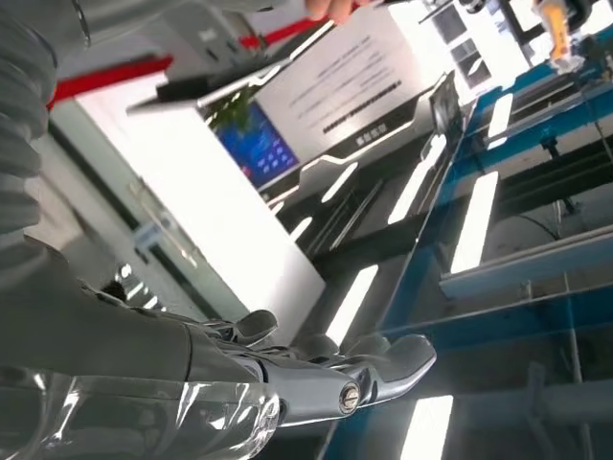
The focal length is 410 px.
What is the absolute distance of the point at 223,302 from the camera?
3704 mm

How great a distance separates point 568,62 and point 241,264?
9.392 ft

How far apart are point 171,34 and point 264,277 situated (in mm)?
2859

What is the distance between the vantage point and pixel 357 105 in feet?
24.622

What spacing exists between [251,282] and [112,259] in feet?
4.966

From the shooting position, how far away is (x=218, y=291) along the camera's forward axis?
3652mm

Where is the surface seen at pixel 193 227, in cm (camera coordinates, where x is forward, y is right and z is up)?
(350.9, -94.4, 1.9)

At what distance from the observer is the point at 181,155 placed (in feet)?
12.031

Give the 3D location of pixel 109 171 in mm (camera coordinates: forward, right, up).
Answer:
(3450, -1620, 485)

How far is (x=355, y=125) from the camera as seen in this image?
7.718 meters

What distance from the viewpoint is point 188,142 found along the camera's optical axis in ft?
12.339

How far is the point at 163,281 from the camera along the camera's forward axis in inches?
156.34

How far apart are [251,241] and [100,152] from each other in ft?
4.813

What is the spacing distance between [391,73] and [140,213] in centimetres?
504.4

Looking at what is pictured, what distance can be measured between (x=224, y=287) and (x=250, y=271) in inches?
12.16

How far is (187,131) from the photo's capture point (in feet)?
12.463

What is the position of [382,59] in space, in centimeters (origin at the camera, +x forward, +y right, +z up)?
(684.2, 127.4, 283.0)

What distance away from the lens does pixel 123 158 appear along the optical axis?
3.282m
